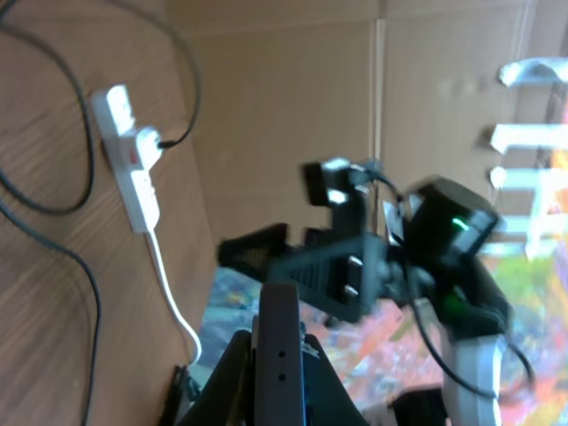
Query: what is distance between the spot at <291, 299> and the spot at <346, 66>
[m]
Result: 0.824 m
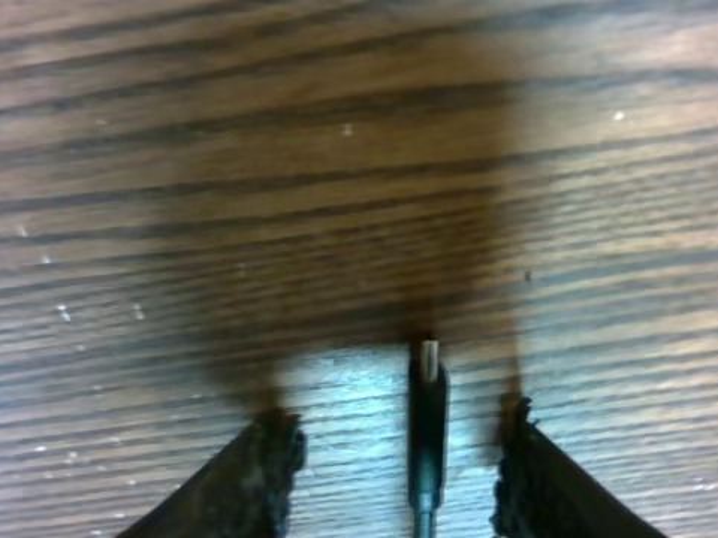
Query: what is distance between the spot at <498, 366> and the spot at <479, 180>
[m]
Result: 0.037 m
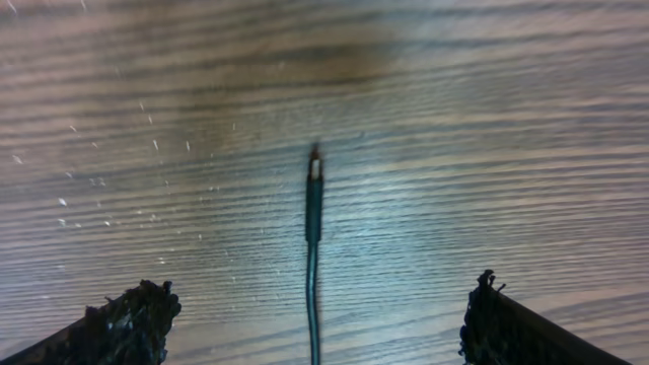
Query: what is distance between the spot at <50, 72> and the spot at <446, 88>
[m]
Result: 0.145 m
